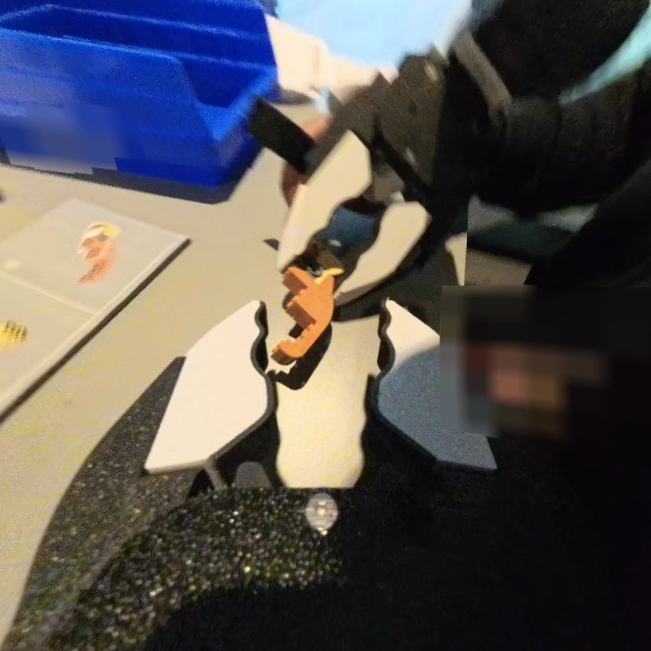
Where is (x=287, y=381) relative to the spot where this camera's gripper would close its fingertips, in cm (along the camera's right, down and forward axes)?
(-2.4, 4.7, 3.5)

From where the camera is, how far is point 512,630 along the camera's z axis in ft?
0.122

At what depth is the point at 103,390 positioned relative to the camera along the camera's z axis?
0.165 meters

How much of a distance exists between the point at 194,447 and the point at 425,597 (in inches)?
2.04

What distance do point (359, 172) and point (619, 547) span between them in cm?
23.5

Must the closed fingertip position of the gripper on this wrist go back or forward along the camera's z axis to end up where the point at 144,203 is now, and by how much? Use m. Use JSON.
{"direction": "forward", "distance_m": 0.121}

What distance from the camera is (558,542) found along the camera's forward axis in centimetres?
4.9

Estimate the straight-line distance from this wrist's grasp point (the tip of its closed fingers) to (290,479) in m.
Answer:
0.096

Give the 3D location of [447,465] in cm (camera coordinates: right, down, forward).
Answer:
(2.7, 3.1, 6.0)

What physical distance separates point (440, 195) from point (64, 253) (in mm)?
284

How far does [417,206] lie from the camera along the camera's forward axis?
0.573 ft

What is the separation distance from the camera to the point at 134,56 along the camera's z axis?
0.196 metres

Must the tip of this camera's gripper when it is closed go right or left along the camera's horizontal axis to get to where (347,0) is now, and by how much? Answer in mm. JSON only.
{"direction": "right", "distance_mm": 85}

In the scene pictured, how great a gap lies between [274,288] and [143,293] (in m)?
0.098

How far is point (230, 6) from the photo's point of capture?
1.014ft

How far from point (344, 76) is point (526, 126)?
320 millimetres

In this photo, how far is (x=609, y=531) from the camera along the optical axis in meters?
0.135

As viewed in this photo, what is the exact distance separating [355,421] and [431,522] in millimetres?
122

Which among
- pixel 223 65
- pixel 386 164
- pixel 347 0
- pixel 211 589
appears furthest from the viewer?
pixel 347 0

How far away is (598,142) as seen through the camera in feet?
0.716

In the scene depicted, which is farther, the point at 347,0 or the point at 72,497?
the point at 347,0

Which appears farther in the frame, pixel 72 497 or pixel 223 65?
pixel 223 65

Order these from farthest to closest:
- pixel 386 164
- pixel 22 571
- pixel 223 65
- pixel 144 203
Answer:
pixel 223 65 > pixel 144 203 > pixel 386 164 > pixel 22 571

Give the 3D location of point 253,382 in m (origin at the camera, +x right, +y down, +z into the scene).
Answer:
(-0.021, 0.017, 0.081)

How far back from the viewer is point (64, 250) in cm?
21.8

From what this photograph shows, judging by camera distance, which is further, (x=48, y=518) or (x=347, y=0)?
(x=347, y=0)

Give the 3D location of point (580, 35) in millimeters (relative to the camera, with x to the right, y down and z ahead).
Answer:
(78, -88, 83)
